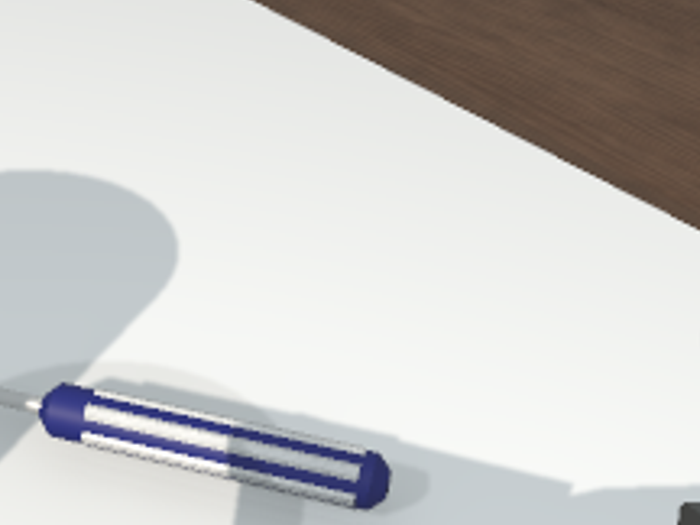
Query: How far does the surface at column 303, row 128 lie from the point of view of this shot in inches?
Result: From the lens, the surface at column 303, row 128 is about 14.2 inches away.
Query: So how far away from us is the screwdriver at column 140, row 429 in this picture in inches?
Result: Looking through the camera, the screwdriver at column 140, row 429 is about 9.3 inches away.
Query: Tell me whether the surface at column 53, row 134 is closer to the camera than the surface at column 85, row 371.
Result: No.
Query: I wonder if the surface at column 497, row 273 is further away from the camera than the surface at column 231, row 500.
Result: Yes.
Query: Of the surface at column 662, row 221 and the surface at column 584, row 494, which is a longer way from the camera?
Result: Of the pair the surface at column 662, row 221 and the surface at column 584, row 494, the one farther out is the surface at column 662, row 221.
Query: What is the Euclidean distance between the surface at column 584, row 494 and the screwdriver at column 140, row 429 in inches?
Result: The screwdriver at column 140, row 429 lies at a distance from the surface at column 584, row 494 of about 3.3 inches.
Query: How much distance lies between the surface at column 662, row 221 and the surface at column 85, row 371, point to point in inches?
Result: The surface at column 662, row 221 and the surface at column 85, row 371 are 5.9 inches apart.
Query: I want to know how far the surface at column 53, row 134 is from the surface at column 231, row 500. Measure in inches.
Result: Going straight from the surface at column 53, row 134 to the surface at column 231, row 500 covers 5.9 inches.
